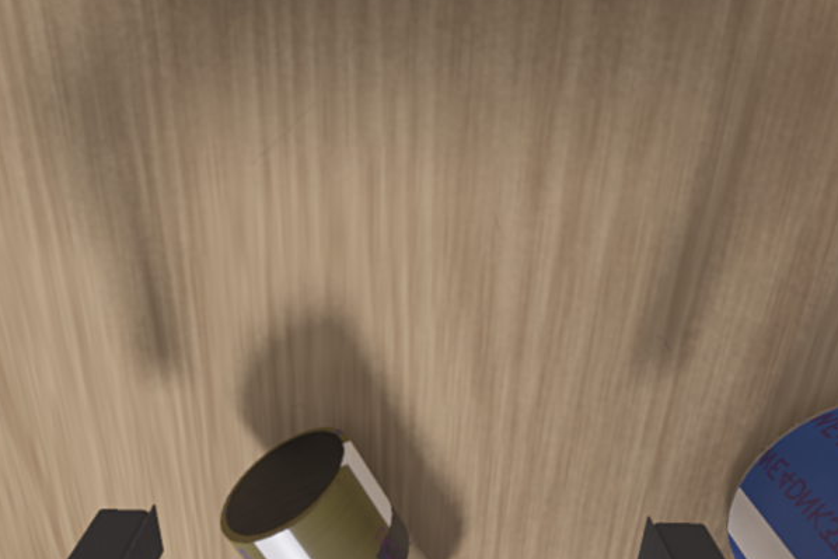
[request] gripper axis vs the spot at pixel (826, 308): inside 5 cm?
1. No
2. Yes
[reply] 1.
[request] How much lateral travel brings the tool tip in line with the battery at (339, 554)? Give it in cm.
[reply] 1.2 cm to the left
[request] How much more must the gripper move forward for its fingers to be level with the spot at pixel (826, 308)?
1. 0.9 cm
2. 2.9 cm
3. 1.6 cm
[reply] 2.
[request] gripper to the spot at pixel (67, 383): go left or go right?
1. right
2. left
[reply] 2.
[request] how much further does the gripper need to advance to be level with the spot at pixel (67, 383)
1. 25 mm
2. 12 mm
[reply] 1.
